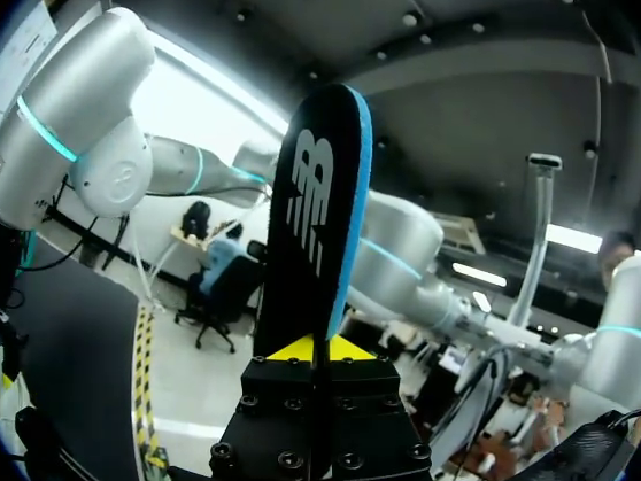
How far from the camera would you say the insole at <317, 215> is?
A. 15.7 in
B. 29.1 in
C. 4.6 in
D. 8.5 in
C
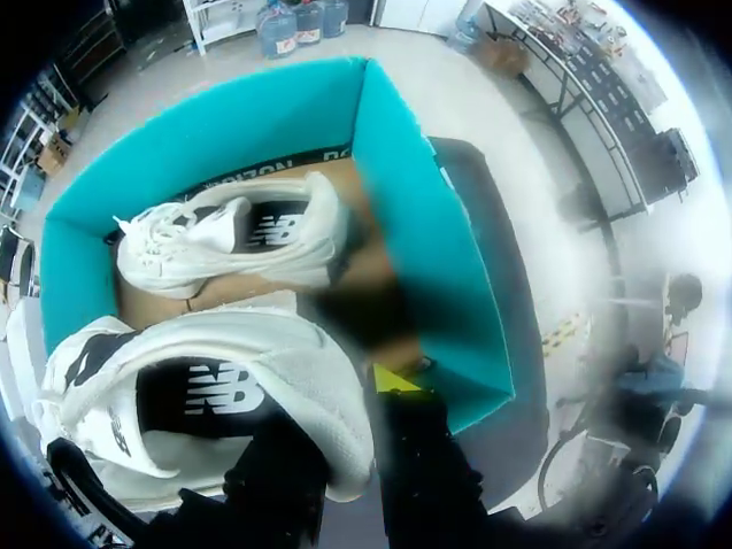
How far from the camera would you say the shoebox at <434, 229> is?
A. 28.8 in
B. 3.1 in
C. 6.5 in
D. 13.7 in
C
